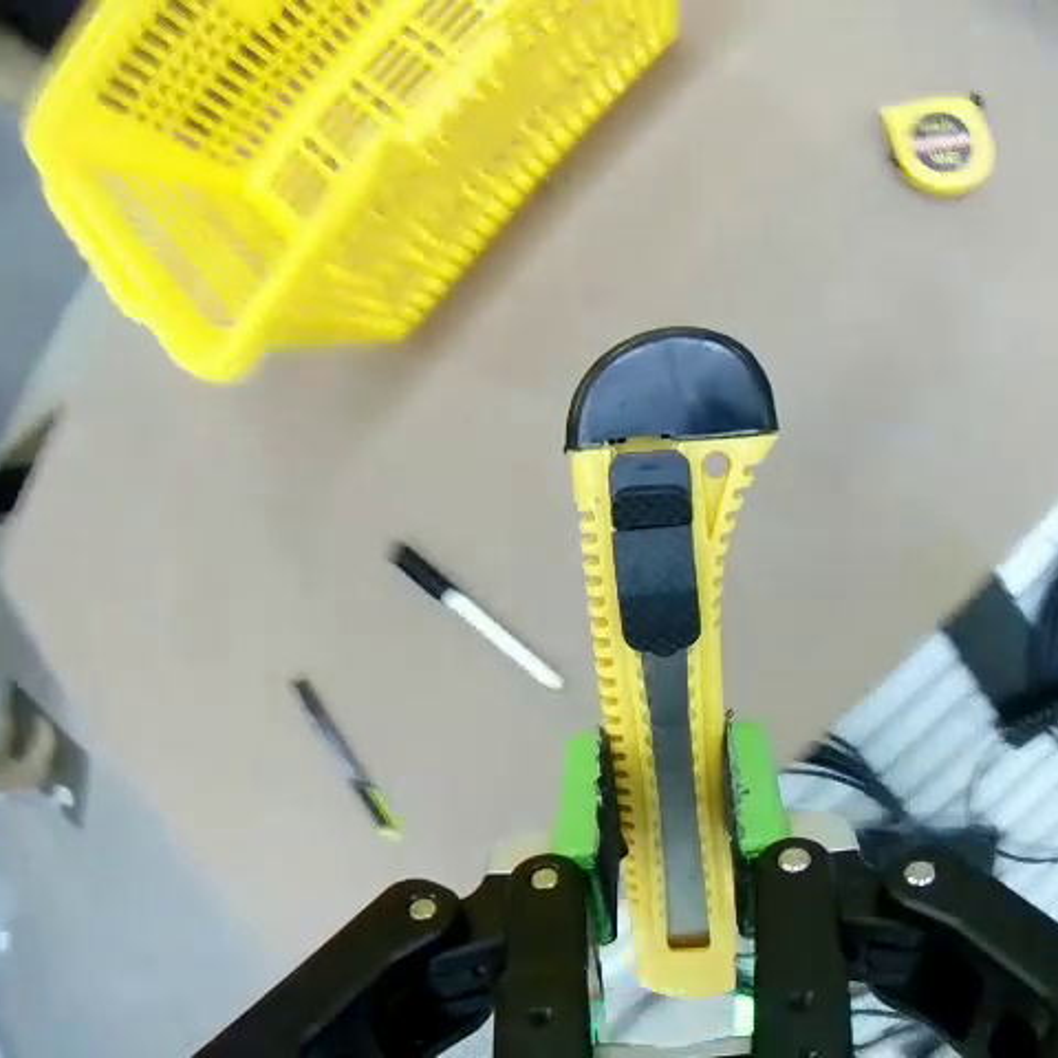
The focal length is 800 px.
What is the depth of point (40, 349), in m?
1.72
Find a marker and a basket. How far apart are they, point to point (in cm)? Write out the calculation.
Marker: at (428, 578), depth ≈ 50.4 cm
Basket: at (276, 175), depth ≈ 50.5 cm
Offset across the image ≈ 31.6 cm
Depth offset = 50.5 − 50.4 = 0.1 cm
Total distance = √(offset across the image² + depth offset²) = √(31.6² + 0.1²) = 31.6 cm
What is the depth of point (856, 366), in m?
0.44
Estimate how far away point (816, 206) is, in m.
0.44
